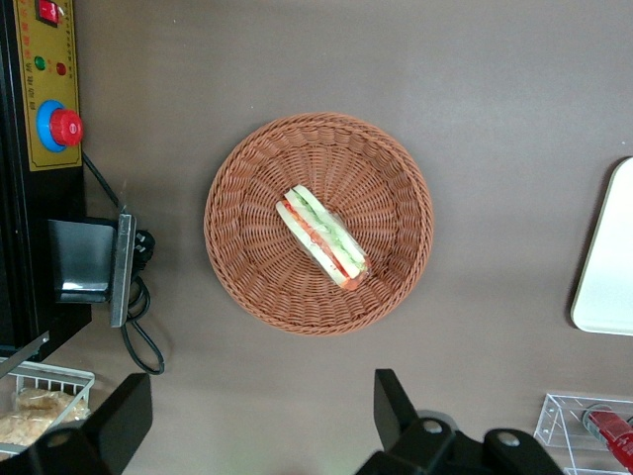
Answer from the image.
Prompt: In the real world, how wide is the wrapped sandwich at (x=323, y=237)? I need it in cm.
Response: 5.6cm

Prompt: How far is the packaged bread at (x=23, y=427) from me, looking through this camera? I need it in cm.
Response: 57.4cm

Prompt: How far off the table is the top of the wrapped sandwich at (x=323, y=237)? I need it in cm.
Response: 8.5cm

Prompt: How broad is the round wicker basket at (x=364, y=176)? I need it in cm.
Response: 29.4cm

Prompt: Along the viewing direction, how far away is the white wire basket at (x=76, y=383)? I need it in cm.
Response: 59.5cm

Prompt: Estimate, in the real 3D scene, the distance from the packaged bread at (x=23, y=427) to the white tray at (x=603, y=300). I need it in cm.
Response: 89.7cm

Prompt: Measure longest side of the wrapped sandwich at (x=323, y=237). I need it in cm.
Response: 14.8cm

